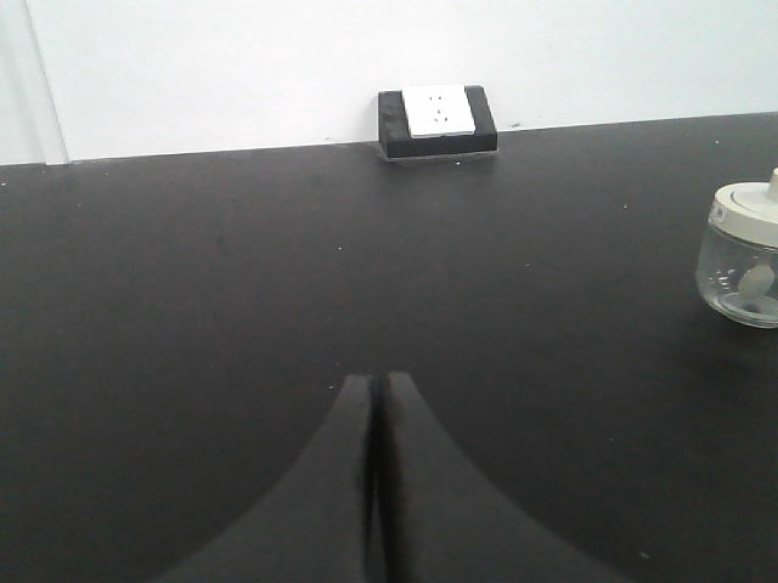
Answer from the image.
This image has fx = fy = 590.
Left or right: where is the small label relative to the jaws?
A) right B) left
A) right

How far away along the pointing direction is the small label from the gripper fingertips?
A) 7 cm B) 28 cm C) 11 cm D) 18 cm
B) 28 cm

